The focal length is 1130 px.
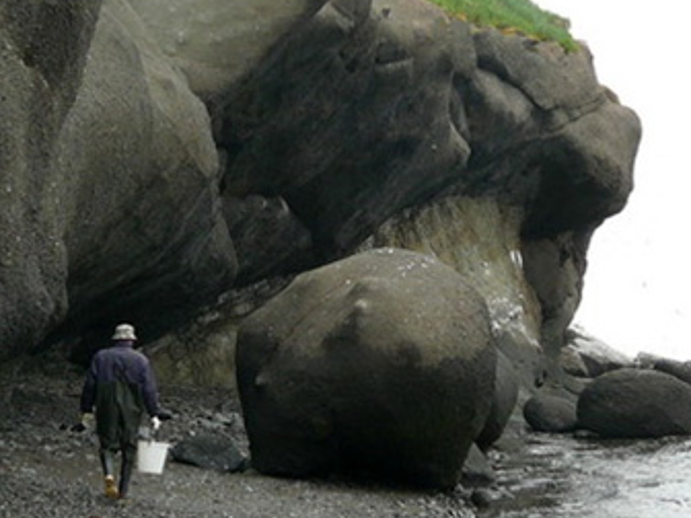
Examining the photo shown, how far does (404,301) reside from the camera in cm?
1697

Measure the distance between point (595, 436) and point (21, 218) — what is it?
78.9 feet

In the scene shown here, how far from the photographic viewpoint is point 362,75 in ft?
90.5

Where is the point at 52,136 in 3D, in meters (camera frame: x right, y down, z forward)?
(-2.71, -1.13, 10.50)

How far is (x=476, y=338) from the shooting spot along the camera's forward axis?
55.7 feet

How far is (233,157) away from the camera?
85.6 ft

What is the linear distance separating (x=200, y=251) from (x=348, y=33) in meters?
6.06

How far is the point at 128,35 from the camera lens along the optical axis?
1800 cm

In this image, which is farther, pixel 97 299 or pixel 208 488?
pixel 97 299

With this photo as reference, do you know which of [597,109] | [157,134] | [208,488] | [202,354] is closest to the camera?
[208,488]

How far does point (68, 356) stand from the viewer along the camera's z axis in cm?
2513

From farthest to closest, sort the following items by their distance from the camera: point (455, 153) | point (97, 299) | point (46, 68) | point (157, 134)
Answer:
point (455, 153), point (97, 299), point (157, 134), point (46, 68)

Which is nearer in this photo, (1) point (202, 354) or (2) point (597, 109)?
(1) point (202, 354)

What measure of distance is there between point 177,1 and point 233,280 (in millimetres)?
7394

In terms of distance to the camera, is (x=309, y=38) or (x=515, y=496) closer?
(x=515, y=496)

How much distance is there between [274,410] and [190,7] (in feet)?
34.6

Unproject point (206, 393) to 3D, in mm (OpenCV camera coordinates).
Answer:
(-3278, 3184, 26908)

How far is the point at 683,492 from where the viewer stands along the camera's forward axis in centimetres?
2080

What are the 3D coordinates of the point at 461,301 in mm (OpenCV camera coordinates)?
(1804, 653, 17419)

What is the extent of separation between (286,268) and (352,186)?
9.52 feet

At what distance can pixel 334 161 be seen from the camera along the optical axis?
29274mm

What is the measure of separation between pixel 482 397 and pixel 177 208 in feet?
22.1

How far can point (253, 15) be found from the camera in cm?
2392
